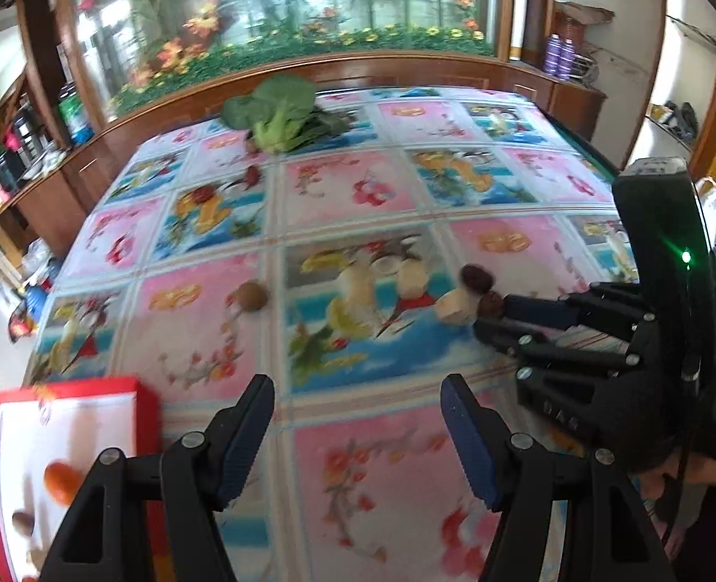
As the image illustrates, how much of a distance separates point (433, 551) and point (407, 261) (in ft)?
0.609

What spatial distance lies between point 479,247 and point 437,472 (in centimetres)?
17.6

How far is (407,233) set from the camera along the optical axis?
0.828 ft

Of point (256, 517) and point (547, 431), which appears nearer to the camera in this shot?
point (256, 517)

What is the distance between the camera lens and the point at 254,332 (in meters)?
0.202

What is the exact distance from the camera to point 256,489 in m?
0.139

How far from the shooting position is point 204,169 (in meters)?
0.354

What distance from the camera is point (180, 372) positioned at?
7.26 inches

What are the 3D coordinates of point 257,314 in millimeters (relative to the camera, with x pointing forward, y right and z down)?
(212, -71, 16)

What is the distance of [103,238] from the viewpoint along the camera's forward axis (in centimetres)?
27.9

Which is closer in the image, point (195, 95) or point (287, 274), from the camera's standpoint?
point (287, 274)

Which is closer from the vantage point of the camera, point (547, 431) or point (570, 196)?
point (547, 431)

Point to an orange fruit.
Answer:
(61, 482)

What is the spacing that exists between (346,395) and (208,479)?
119mm

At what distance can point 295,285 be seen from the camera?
22.5 centimetres

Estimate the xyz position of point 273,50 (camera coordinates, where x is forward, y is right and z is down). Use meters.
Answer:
(0.876, -0.317, -0.917)

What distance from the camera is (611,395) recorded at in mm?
86

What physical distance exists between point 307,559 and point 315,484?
45 mm

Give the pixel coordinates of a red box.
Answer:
(66,390)
